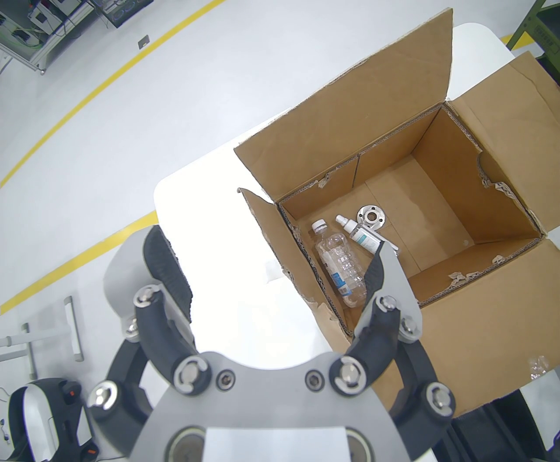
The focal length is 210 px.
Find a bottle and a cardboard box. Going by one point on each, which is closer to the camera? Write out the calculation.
Bottle: at (339, 260), depth ≈ 41.1 cm
Cardboard box: at (463, 177), depth ≈ 34.0 cm
Compare the depths: 34.0 < 41.1
Closer to the camera: cardboard box
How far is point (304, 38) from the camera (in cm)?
125.6
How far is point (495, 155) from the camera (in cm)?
27.1
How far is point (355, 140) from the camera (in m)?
0.306
